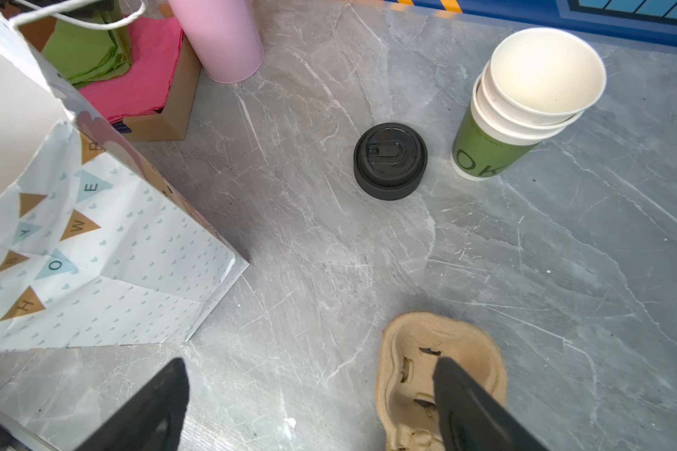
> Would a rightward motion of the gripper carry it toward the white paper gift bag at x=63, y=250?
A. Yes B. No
B
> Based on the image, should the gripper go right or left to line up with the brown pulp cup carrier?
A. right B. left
A
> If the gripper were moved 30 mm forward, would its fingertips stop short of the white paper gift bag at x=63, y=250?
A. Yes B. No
A
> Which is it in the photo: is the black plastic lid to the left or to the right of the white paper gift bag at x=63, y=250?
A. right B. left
A
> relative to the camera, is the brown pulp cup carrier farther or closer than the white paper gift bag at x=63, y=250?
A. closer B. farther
B
